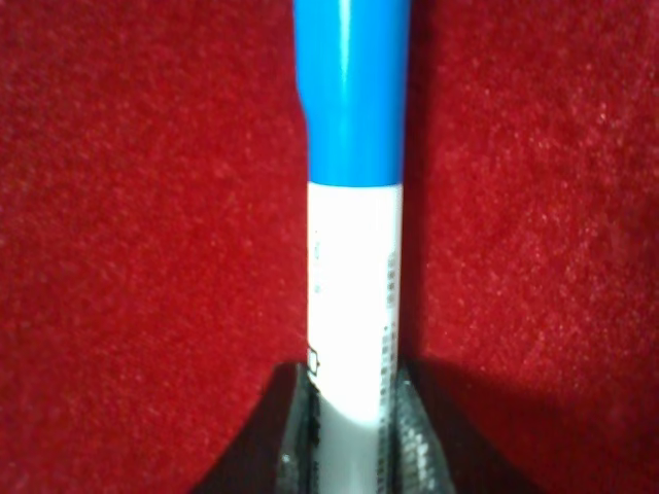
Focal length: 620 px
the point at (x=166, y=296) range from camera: 0.121 metres.
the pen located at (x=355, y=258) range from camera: 0.094 metres.
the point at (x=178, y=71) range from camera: 0.110 metres.
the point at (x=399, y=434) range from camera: 0.090 metres.
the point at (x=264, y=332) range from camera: 0.123 metres.
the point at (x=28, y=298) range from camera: 0.120 metres.
